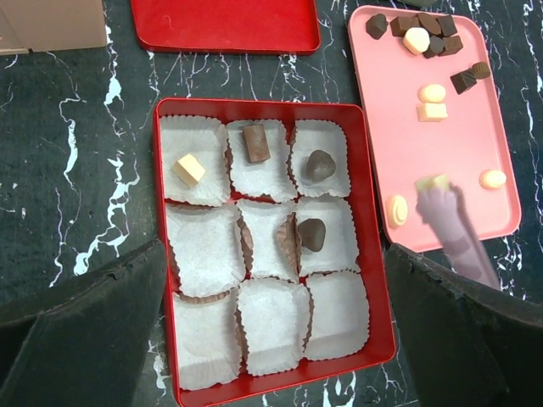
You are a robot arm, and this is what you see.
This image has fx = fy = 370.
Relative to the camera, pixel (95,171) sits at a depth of 0.33 metres.
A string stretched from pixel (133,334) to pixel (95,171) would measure 0.25 metres.
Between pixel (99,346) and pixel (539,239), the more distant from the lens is pixel (539,239).
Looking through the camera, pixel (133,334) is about 0.12 metres away.
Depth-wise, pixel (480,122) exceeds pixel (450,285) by 0.40 metres.
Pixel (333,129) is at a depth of 0.39 metres.
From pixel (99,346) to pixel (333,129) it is 0.34 metres.
